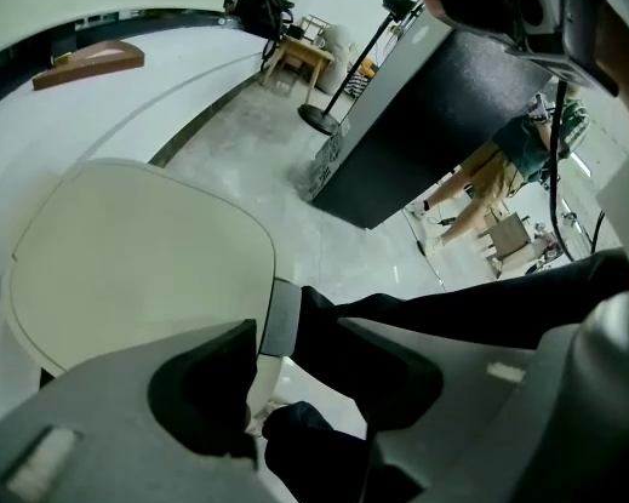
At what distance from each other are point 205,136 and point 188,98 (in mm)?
242

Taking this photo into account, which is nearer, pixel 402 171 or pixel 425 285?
pixel 402 171

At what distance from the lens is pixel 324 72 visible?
58.75 inches

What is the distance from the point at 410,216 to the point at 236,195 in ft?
3.99

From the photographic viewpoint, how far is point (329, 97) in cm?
170.9

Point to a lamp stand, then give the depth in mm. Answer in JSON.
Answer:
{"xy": [326, 118], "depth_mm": 1264}

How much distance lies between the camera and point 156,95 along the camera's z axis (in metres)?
0.27

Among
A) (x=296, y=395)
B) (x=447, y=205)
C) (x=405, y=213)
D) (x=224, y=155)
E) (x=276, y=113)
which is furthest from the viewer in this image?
(x=447, y=205)

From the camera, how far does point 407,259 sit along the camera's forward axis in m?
1.05

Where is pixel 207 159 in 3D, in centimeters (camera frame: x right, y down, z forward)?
(-43.7, -38.2, 62.3)

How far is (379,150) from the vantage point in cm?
55.7

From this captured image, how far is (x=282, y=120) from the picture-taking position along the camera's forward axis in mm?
1014

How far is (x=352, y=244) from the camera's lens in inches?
33.55

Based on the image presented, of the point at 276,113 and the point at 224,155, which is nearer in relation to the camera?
the point at 224,155

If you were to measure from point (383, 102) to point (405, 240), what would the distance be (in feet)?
2.78

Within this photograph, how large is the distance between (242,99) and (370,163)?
996 mm

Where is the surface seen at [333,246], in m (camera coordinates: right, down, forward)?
(0.083, -0.020, 0.788)

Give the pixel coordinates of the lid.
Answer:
[132,266]

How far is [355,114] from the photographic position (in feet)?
2.11
